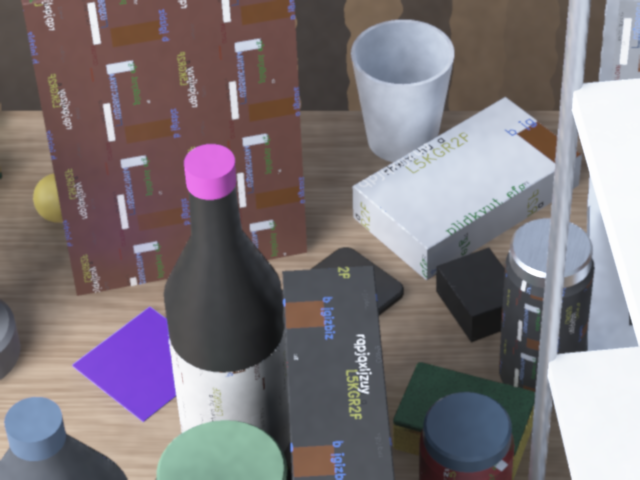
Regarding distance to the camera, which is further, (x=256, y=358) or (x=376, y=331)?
(x=256, y=358)

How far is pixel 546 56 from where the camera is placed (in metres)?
1.844

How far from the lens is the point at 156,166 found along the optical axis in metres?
1.355

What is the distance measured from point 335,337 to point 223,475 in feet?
0.386

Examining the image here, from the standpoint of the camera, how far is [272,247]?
4.738 feet

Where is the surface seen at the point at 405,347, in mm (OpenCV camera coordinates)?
(64, 81, 1387)

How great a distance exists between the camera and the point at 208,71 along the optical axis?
1.302 metres

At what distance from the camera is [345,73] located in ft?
6.131

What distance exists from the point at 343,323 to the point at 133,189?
0.308m

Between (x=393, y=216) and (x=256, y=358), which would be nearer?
(x=256, y=358)

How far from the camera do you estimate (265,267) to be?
1164mm

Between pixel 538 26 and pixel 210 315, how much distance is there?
2.523ft

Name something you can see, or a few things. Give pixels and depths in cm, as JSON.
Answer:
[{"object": "box", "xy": [461, 187], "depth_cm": 145.2}, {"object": "jar", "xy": [530, 300], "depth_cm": 126.4}]

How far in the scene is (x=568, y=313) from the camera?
50.04 inches

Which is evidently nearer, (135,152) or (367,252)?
(135,152)

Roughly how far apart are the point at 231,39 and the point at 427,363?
27.2 cm

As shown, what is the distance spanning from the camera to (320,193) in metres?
1.504

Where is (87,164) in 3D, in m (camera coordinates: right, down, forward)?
(-0.169, -0.055, 1.338)
